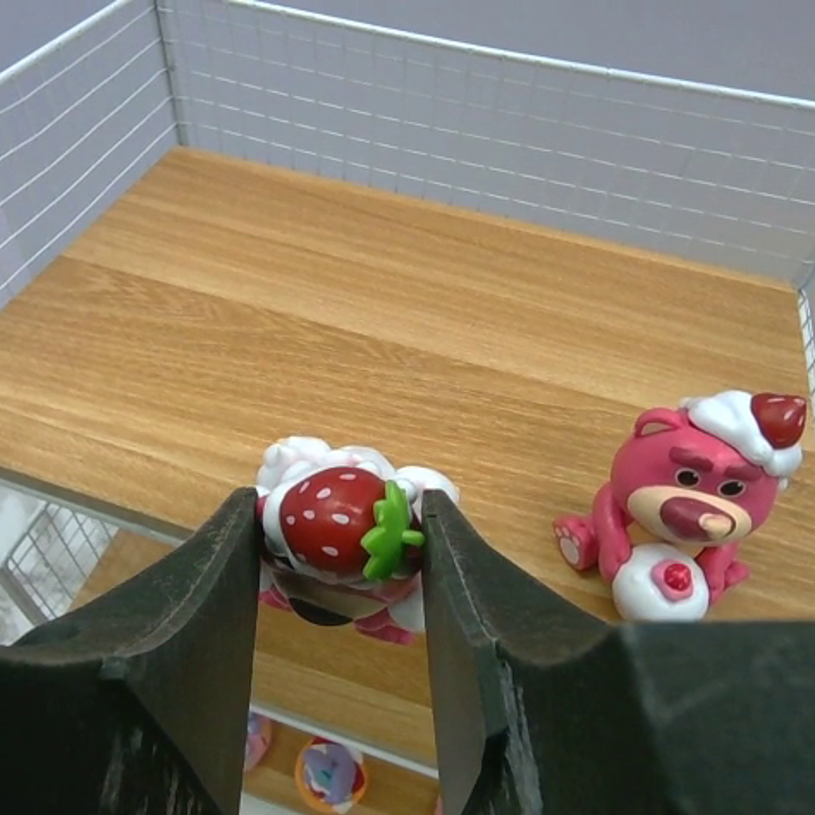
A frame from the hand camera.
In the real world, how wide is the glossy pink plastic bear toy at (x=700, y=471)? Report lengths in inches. Approx. 1.3 inches.
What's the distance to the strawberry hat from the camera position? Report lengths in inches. Approx. 5.8 inches.
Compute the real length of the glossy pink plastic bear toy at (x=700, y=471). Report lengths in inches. Approx. 2.4 inches.
